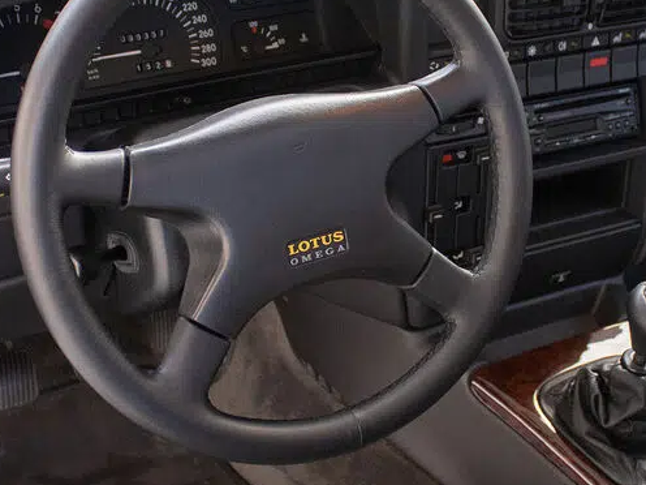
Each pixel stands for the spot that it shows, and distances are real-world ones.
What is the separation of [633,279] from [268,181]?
1.75 metres

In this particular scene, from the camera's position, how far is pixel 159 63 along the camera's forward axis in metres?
1.39

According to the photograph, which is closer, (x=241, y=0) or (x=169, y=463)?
(x=241, y=0)

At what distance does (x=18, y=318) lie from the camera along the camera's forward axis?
5.02 feet

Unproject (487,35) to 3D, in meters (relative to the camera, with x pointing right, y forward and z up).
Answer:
(0.19, 1.18, 0.23)

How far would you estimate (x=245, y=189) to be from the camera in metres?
1.07

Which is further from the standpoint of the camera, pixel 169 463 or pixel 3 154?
pixel 169 463

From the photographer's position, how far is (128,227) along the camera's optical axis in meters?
1.34

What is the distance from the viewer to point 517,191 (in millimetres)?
1207

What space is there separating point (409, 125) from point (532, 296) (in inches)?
28.3

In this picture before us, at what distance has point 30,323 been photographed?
1557mm

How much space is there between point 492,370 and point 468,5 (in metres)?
0.70

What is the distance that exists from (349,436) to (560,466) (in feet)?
1.62

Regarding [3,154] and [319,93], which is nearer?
[319,93]

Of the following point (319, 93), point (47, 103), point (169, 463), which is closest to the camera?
point (47, 103)

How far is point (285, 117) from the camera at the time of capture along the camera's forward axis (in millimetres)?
1082

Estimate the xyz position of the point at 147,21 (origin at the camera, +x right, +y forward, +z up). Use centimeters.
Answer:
(-22, 136, 28)

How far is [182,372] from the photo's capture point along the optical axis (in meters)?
1.10

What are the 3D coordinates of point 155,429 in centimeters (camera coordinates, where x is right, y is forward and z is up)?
(-17, 108, -19)

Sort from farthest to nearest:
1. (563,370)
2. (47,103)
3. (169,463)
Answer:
(169,463) → (563,370) → (47,103)

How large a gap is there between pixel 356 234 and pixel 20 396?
3.20 feet

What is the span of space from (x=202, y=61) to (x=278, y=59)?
11cm

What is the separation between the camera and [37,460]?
1.98 metres
